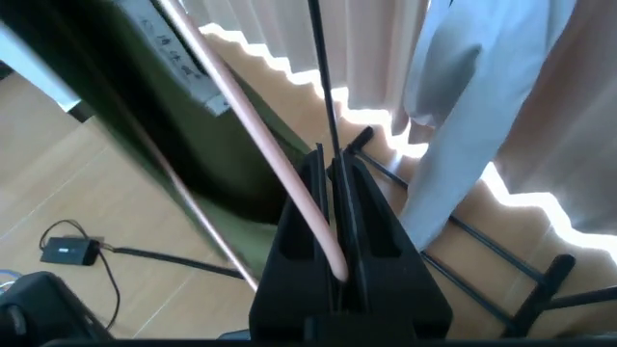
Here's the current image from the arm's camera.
Q1. Which lies at a shorter distance from the camera: the surface at (125, 200) or the surface at (225, 317)?
A1. the surface at (225, 317)

Q2. How far away does the surface at (542, 231) sit from the point where this was shot? [mm]
A2. 918 millimetres

Q3. Give the 3D distance separating the surface at (585, 269) and the surface at (125, 200). [mm]
A3. 1605 millimetres

Q4. How far apart are the surface at (542, 231) and the surface at (538, 242) in real space, point to point? [mm]
A4. 35 millimetres

